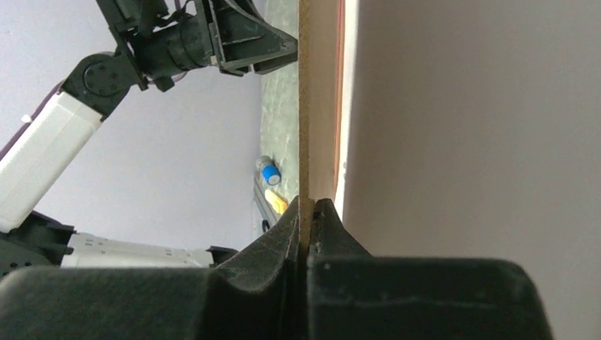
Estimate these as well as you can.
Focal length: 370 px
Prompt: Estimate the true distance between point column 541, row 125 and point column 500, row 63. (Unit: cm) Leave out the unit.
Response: 4.7

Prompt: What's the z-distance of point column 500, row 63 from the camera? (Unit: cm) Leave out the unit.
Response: 21.6

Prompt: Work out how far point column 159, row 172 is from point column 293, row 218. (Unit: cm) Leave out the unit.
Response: 75.1

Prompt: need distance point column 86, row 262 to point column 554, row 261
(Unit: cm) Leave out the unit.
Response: 51.7

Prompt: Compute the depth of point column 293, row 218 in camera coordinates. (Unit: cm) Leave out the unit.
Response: 11.5

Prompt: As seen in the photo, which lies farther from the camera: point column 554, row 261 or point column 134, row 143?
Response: point column 134, row 143

